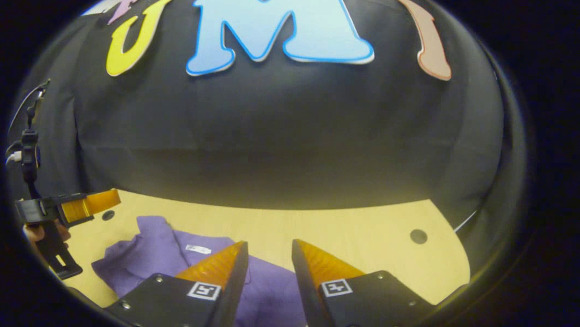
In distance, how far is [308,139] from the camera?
0.311 m

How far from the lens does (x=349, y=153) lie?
0.325 m

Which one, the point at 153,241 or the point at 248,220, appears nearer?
the point at 153,241

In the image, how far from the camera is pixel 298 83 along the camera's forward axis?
0.261 meters

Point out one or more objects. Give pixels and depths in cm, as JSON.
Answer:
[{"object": "small white label", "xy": [198, 249], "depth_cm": 26.4}]

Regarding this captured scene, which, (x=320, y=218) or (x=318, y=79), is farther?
(x=320, y=218)

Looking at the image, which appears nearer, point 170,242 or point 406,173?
point 170,242

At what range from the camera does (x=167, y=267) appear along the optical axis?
20.0 centimetres

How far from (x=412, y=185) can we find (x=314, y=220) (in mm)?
270

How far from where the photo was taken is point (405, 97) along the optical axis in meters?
0.260

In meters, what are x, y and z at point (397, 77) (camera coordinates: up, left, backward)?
(0.175, -0.203, -0.240)

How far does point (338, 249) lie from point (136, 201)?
0.591 meters

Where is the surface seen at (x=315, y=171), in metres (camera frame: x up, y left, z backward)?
(-0.018, -0.052, -0.347)

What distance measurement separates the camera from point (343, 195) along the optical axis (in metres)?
0.378

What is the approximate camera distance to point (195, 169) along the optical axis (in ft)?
1.152

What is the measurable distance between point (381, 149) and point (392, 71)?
173 mm

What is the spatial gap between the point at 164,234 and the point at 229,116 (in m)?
0.304

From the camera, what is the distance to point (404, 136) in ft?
0.992
